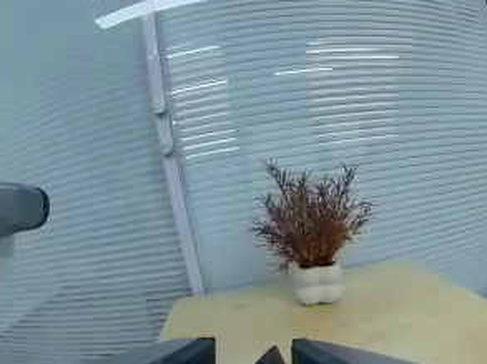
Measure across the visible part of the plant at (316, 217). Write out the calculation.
Actual size ~ 20.1 cm
Opposite edges: (265, 215), (370, 220)
Apparent size = sqrt((370 - 265)**2 + (220 - 215)**2) = 105 px
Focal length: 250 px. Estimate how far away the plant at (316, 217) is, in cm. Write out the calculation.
Depth = focal length * actual size / apparent size = 250 * 20.1 / 105 = 47.9 cm
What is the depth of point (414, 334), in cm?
33.2
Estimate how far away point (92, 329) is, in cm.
65.6
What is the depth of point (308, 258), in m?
0.466
